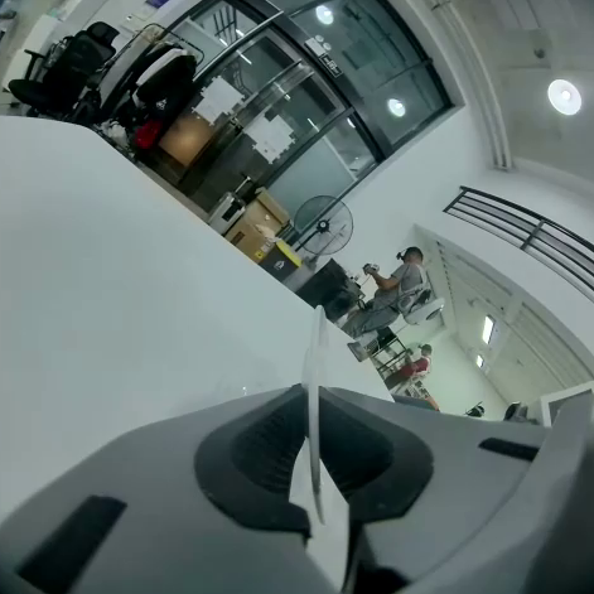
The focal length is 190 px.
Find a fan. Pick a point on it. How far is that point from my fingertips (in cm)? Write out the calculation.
Where the fingertips would meet: pixel (315, 381), depth: about 11.0 cm
Fan: pixel (333, 237), depth: about 276.1 cm
Forward = object depth - fingertip depth = 276.1 - 11.0 = 265.1 cm
Right of the fingertips: about 45.0 cm
Down from the fingertips: about -88.9 cm
Distance = sqrt(forward^2 + right^2 + down^2) = sqrt(265.1^2 + 45.0^2 + (-88.9)^2) = 283.2 cm
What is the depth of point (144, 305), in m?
0.17
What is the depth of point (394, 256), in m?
3.25
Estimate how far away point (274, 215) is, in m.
2.27
